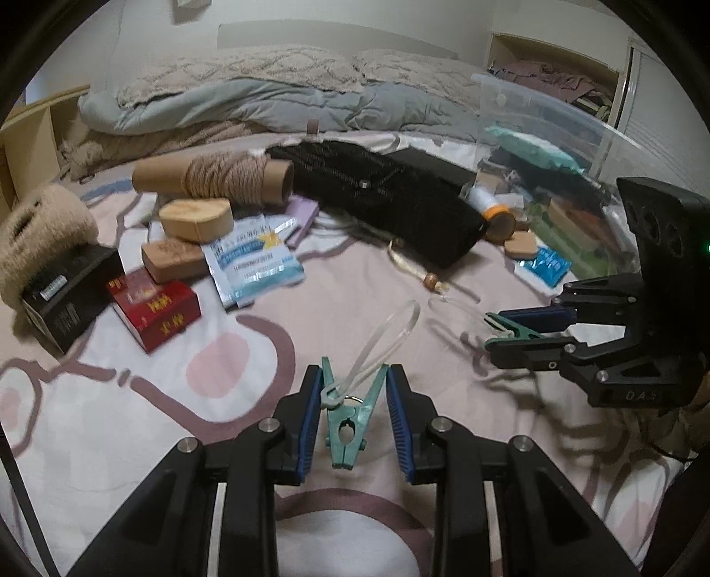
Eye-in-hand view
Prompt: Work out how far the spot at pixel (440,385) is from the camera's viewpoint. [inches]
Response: Approximately 6.1 in.

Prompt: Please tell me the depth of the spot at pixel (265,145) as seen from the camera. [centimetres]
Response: Approximately 47.4 cm.

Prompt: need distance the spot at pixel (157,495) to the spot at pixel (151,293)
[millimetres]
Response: Approximately 171 mm.

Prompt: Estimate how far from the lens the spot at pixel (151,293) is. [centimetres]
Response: Approximately 16.7 cm.

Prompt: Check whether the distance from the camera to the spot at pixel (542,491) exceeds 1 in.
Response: Yes.

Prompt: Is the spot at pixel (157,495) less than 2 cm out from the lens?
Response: No.

